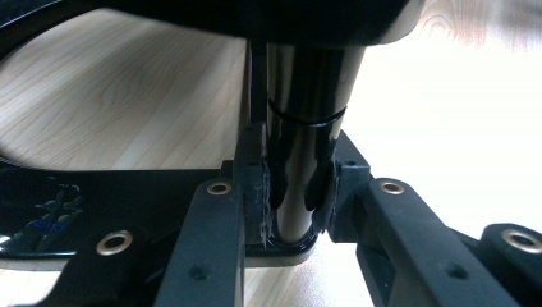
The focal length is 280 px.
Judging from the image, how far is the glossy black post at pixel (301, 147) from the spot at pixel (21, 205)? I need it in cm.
11.1 centimetres.
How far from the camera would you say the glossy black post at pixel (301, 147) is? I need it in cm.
7.2 centimetres.
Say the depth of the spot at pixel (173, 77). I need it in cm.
17.7 centimetres.
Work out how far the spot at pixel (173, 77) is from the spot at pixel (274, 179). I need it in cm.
12.6 centimetres.
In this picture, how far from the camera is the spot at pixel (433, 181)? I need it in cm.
13.5 centimetres.
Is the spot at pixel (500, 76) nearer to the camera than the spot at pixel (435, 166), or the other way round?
The spot at pixel (435, 166).
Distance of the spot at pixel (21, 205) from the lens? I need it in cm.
10.5 centimetres.
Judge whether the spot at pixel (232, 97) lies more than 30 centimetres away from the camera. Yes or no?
No.
